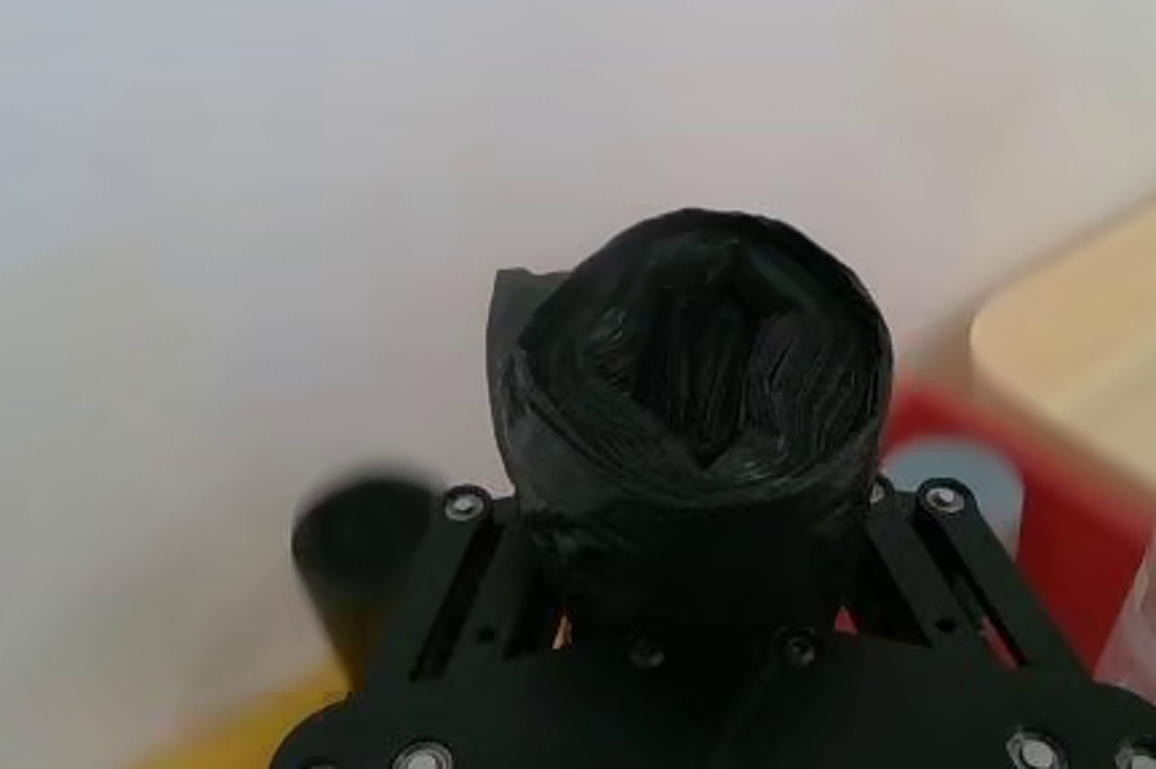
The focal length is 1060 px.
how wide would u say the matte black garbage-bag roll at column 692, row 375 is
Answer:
Just about 4.8 centimetres.
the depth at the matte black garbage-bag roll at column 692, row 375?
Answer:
13.5 centimetres.
